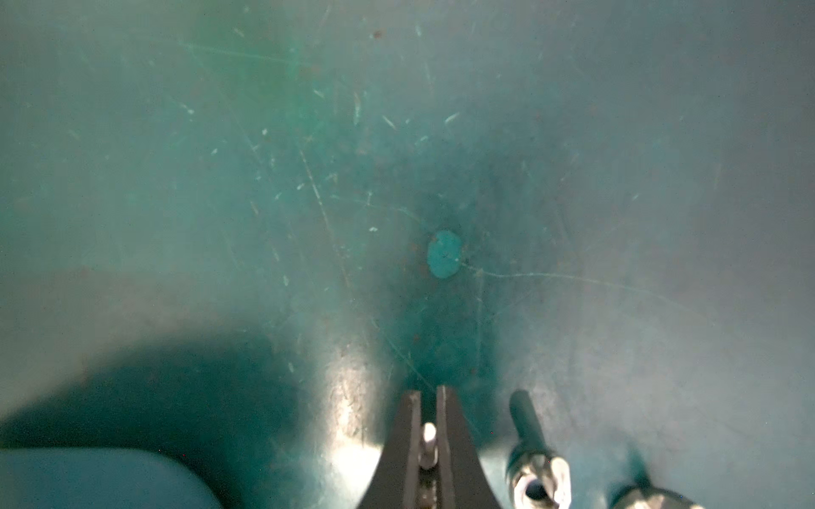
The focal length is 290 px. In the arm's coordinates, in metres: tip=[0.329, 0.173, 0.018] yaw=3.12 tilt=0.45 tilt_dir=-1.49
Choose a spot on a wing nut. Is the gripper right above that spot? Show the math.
Wing nut: at (428, 433)
Spot straight below the gripper: (410, 403)
Gap right in the picture ≈ 0.007 m
Gap up in the picture ≈ 0.003 m
Picture right, in the arm's axes = (cos(yaw), sin(yaw)) = (cos(3.12), sin(3.12)) = (-1.000, 0.022)
Picture up, in the arm's axes = (-sin(yaw), cos(yaw)) = (-0.022, -1.000)
Move = gap right · picture right + gap up · picture up = 0.007 · (-1.000, 0.022) + 0.003 · (-0.022, -1.000) = (-0.007, -0.003) m
Target = tip + move = (0.329, 0.173) + (-0.007, -0.003) = (0.322, 0.170) m
Length of the move = √((-0.007)² + (-0.003)²) = 0.008 m
Lined up (within 0.02 m)? 0.008 < 0.02, so yes
